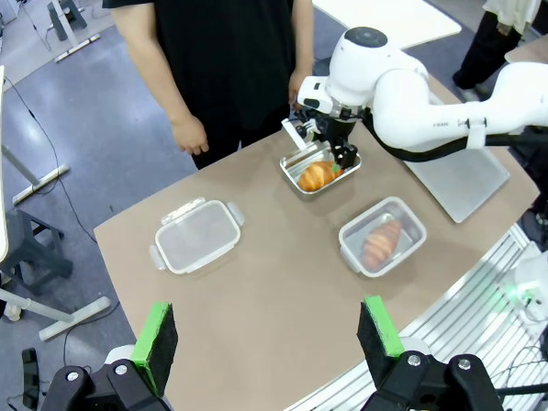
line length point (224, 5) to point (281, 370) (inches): 29.7
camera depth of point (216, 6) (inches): 23.0
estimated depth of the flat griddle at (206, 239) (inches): can't see any flat griddle
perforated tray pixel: not in view
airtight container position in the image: (383, 237)
